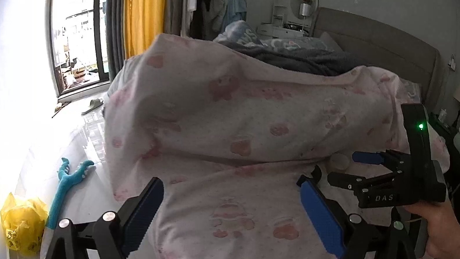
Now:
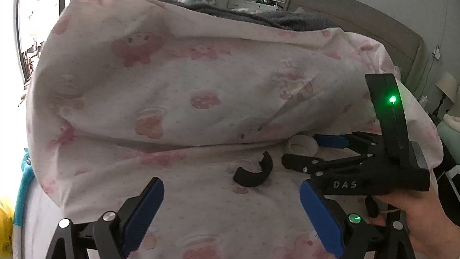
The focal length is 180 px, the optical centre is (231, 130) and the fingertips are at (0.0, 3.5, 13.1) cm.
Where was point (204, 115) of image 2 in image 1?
[278, 140]
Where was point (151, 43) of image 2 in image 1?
[232, 84]
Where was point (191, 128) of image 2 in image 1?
[270, 149]
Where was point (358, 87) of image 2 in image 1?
[378, 115]
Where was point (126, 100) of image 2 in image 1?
[221, 127]
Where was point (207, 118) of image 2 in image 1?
[280, 142]
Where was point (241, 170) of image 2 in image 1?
[302, 177]
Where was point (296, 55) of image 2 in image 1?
[334, 95]
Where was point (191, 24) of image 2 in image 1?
[263, 72]
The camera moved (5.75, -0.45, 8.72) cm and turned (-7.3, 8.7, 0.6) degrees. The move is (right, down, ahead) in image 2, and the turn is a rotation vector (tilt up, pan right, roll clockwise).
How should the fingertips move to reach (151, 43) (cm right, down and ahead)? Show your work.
Same point in image 1: (232, 84)
Lens distortion: too large to triangulate
Depth ≈ 18.7 cm
Right of the camera ≈ -9.8 cm
Down from the camera ≈ -10.6 cm
From the fingertips = (right, down, depth) − fingertips = (-9.8, -10.6, 18.7) − (0.0, 3.5, 13.1) = (-9.8, -14.1, 5.6) cm
Would the fingertips close on that exact spot? no
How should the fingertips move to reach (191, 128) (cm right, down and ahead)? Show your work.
Same point in image 1: (270, 149)
Lens distortion: small
Without the rotation = (270, 149) rotated by (7.3, -8.7, -0.6) degrees = (242, 126)
Shift in x = 242 − 191 = 51 px
Pixels from centre = 242 − 231 = 11 px
Depth = (focal length × move right − pixels from centre × move ahead) ÷ shift = (180 × 5.75 − 11 × 8.72) ÷ 51 = (1035 − 95.92) ÷ 51 = 939.08 ÷ 51 = 18.4 cm
Right of the camera = (x − centre x) × depth ÷ focal length = (191 − 231) × 18.4 ÷ 180 = -4.1 cm
Down from the camera = (y − centre y) × depth ÷ focal length = (128 − 130) × 18.4 ÷ 180 = -0.2 cm
From the fingertips = (right, down, depth) − fingertips = (-4.1, -0.2, 18.4) − (0.0, 3.5, 13.1) = (-4.1, -3.7, 5.3) cm
Would the fingertips close on that exact spot? no
